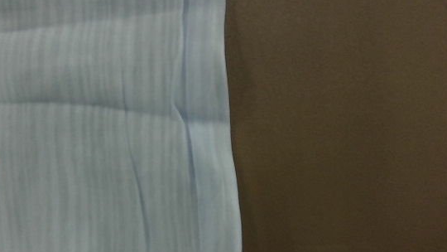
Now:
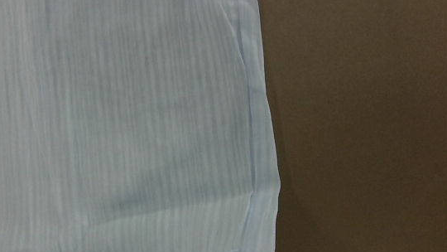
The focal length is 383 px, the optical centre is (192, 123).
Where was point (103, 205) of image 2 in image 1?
out of view
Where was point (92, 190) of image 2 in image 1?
out of view
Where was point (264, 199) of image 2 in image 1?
[200, 22]
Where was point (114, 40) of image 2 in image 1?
out of view
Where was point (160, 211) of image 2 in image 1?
[40, 30]
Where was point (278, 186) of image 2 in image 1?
[222, 6]
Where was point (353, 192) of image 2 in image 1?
[327, 24]
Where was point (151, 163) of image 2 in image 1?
out of view
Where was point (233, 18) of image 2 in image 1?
out of view
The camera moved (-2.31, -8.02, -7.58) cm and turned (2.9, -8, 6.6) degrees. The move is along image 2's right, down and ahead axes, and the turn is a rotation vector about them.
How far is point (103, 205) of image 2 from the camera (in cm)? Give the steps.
Match in image 1: out of view, so can't triangulate
Depth by eye ≈ 24.9 cm
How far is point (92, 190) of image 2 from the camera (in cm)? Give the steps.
Match in image 1: out of view, so can't triangulate
Depth by eye ≈ 25.1 cm
